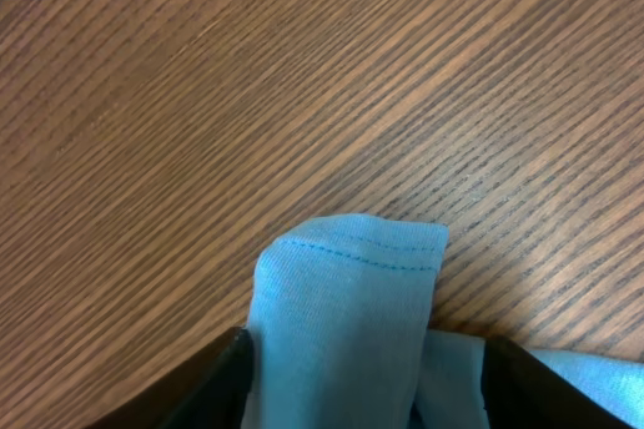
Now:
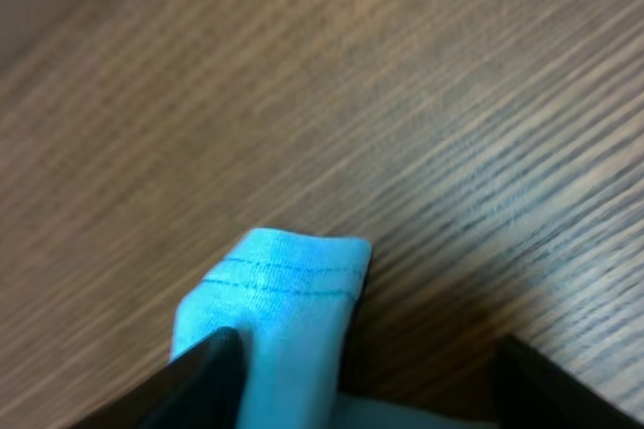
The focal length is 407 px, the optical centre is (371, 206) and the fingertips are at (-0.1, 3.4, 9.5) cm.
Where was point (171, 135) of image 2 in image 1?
[128, 62]
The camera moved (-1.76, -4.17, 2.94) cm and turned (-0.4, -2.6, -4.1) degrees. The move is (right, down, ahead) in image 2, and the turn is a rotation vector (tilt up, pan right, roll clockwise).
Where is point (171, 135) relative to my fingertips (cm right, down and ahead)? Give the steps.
Match in image 1: (128, 62)
Lens distortion: small
Corrected for the turn = (128, 62) rotated by (0.4, 2.6, 4.1) degrees = (162, 46)
Parallax in y = 46 − 135 = -89 px
Pixels from centre = 46 − 206 = -160 px
Depth = (focal length × move down − pixels from centre × move ahead) / parallax = (407 × (-4.17) − (-160) × 2.94) / (-89) = (-1697.19 − (-470.4)) / (-89) = -1226.79 / (-89) = 13.8 cm
Right of the camera = (x − centre x) × depth / focal length = (171 − 371) × 13.8 / 407 = -6.8 cm
Down from the camera = (y − centre y) × depth / focal length = (135 − 206) × 13.8 / 407 = -2.4 cm
From the fingertips = (right, down, depth) − fingertips = (-6.8, -2.4, 13.8) − (-0.1, 3.4, 9.5) = (-6.7, -5.8, 4.3) cm
Between the fingers? no
